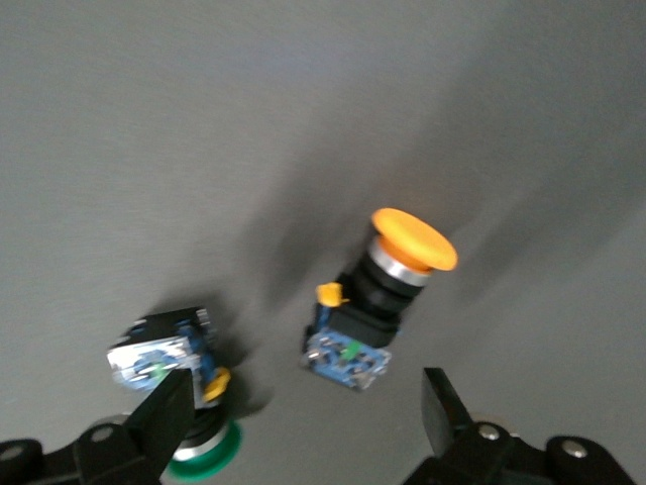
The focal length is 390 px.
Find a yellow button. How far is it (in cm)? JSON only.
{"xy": [409, 239], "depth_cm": 15.0}
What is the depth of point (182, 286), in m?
0.189
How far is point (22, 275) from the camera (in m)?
0.184
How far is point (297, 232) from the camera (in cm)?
18.0
